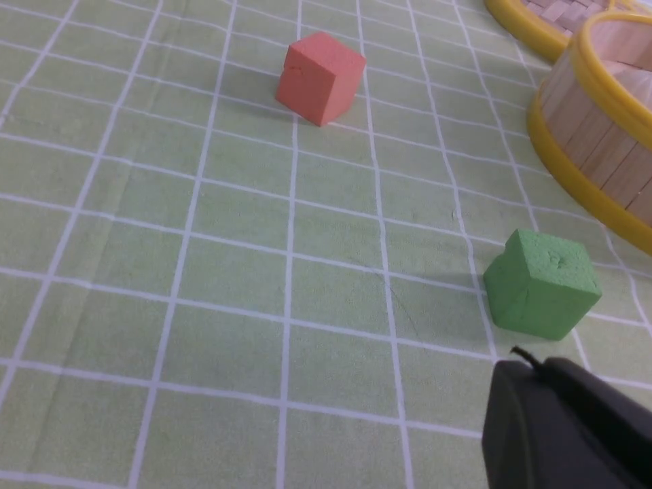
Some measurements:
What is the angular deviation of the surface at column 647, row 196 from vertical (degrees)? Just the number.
1
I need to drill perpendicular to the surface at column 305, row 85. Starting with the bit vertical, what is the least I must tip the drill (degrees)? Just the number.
89
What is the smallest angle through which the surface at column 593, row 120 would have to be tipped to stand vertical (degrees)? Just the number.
3
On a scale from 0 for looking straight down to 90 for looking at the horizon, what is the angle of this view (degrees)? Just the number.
48
